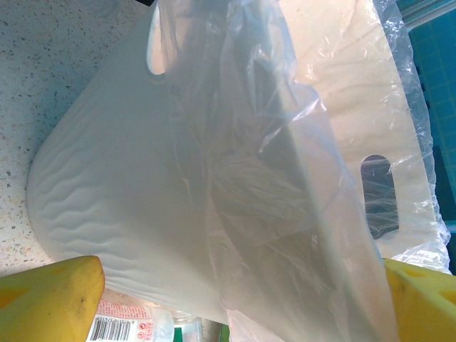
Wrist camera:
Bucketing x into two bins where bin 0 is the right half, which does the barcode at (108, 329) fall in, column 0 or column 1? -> column 1
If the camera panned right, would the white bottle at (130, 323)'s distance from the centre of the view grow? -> yes
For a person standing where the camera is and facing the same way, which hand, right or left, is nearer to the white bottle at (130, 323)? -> left
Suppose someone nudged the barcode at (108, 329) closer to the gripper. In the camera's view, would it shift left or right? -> right
